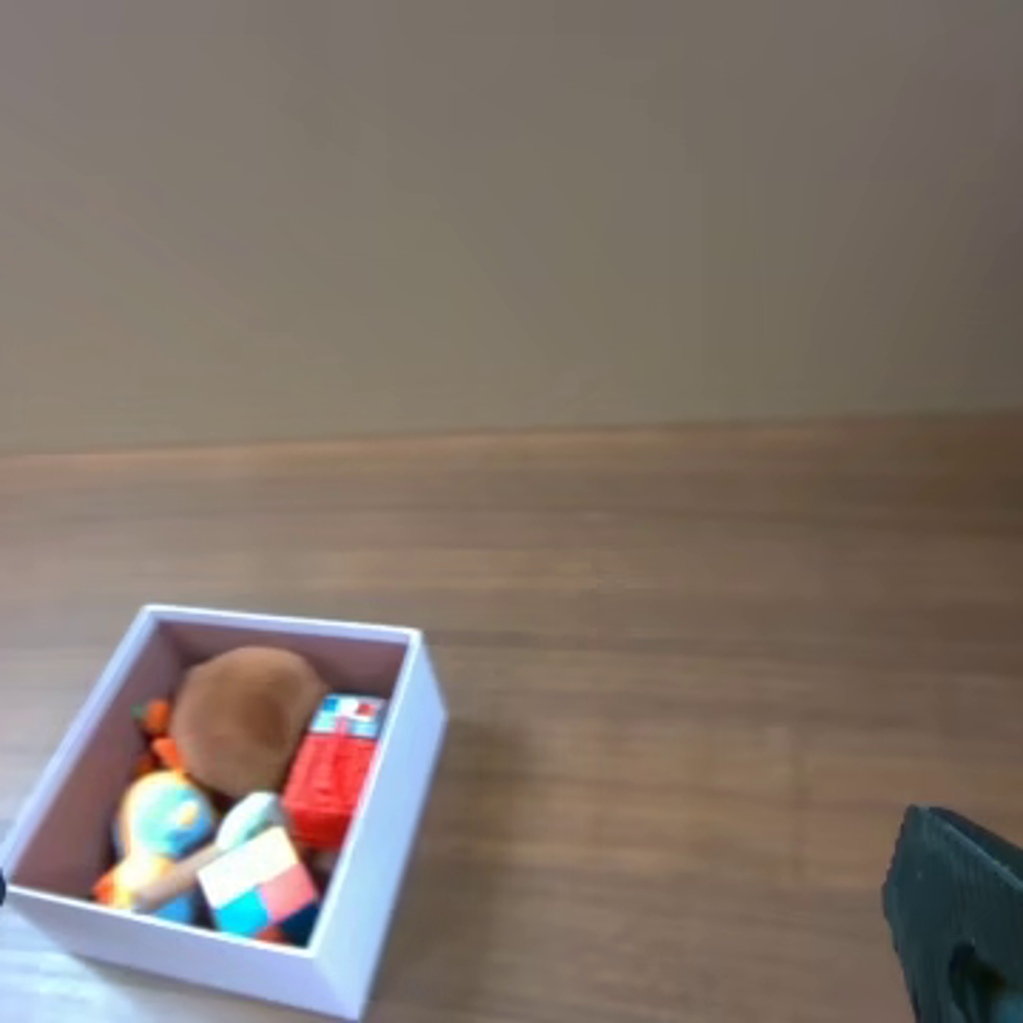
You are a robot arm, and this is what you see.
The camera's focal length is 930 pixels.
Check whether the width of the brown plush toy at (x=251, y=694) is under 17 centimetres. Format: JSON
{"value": true}

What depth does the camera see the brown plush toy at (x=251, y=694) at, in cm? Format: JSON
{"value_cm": 54.1}

